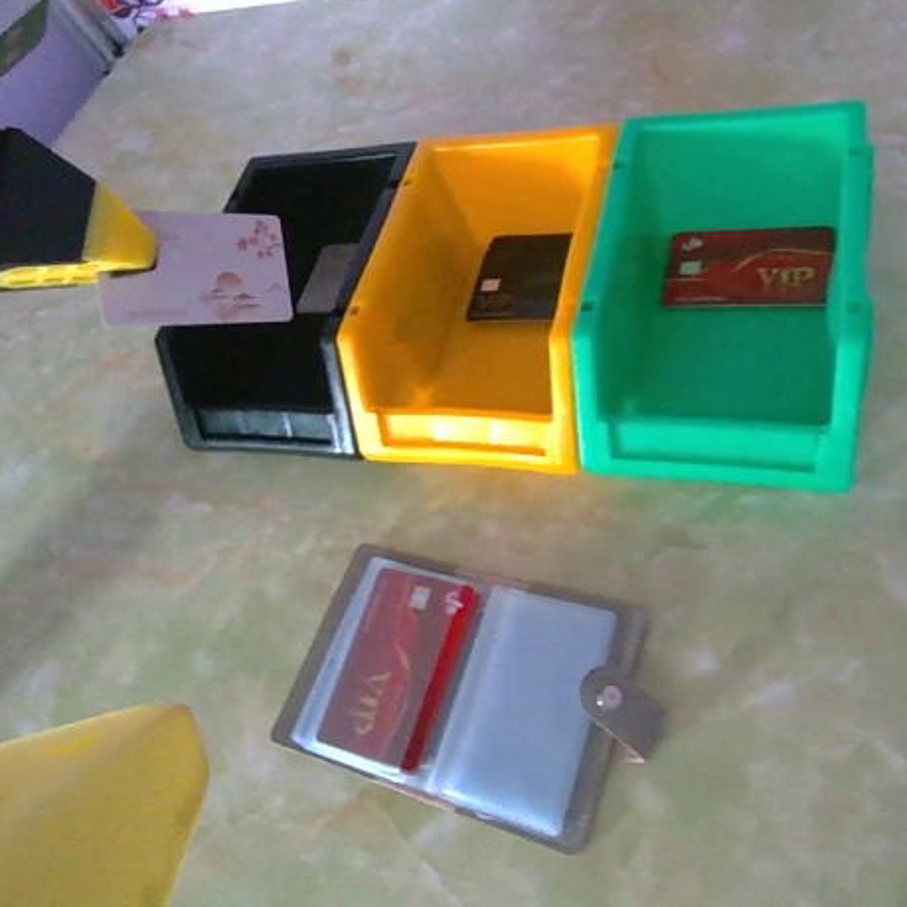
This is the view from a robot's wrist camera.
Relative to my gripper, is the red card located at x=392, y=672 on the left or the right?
Left.
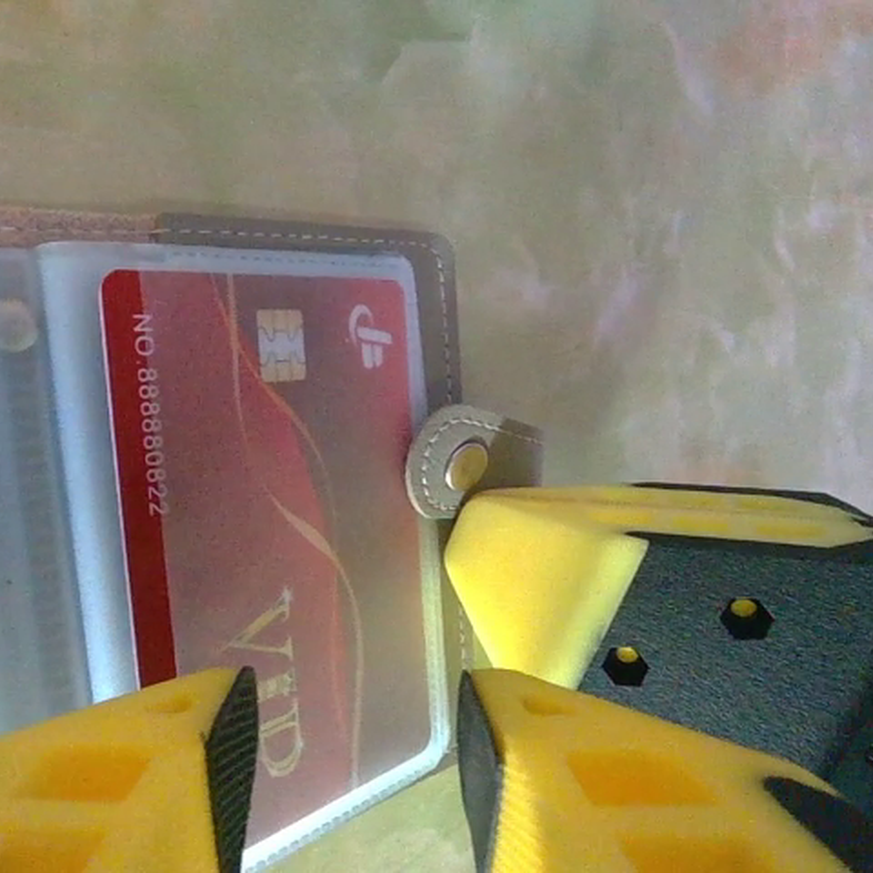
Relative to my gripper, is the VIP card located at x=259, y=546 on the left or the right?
Left.
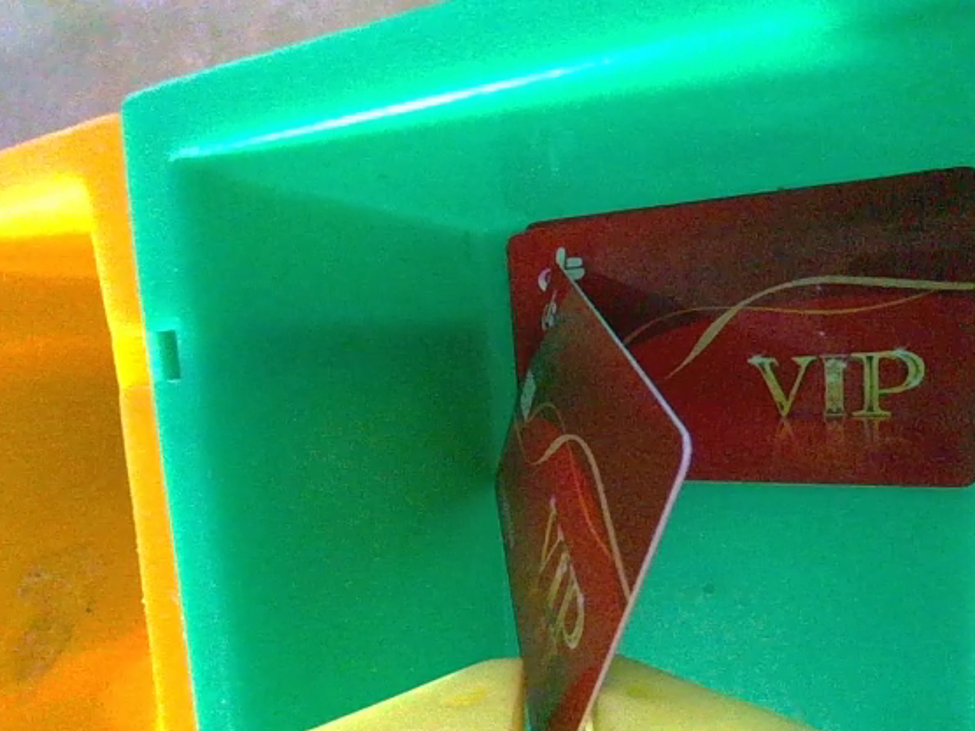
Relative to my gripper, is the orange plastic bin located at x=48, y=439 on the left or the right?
Left.
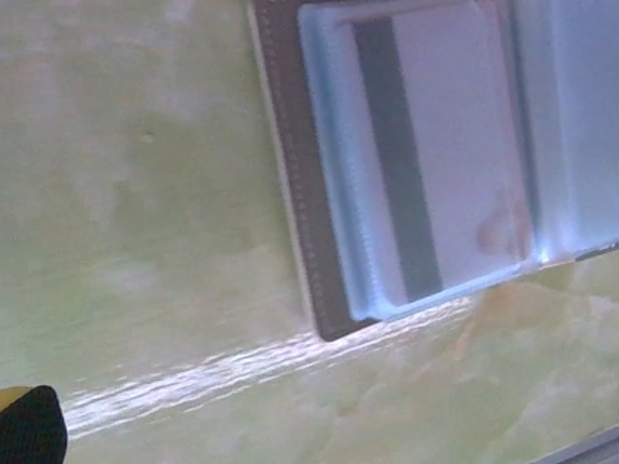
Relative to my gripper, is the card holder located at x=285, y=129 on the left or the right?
Left.
